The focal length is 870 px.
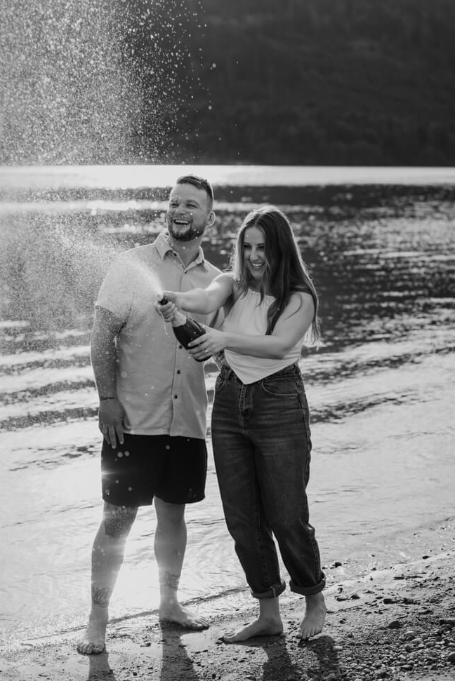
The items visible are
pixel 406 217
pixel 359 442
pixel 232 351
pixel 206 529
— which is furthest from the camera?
pixel 406 217

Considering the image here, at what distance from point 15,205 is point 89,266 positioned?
40475 mm

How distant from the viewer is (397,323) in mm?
20714

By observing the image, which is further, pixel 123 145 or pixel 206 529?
pixel 123 145

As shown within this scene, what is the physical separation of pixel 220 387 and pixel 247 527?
31.8 inches

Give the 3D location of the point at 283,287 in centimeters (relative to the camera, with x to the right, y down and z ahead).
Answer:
(30, -29, 472)

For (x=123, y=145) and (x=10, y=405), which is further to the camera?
(x=123, y=145)

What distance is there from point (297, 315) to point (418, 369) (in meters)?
10.7

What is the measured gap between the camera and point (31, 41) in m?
68.3

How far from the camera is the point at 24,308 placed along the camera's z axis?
22.6m

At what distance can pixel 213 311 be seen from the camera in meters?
4.78

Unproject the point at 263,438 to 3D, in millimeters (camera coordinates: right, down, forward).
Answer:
(196, 534, 4720)

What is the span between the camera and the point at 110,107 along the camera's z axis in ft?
222

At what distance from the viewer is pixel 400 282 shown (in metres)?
29.3

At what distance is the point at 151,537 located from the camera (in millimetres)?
7298

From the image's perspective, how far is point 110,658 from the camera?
4978mm

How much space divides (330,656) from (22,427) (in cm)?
697

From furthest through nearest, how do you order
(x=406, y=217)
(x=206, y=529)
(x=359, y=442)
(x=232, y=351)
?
(x=406, y=217) → (x=359, y=442) → (x=206, y=529) → (x=232, y=351)

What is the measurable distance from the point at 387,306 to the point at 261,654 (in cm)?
1962

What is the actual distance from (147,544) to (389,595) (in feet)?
7.32

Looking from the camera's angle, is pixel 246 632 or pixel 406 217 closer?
pixel 246 632

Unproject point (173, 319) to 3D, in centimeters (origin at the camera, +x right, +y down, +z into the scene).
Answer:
(-27, -11, 438)

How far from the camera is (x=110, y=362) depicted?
5.05 m
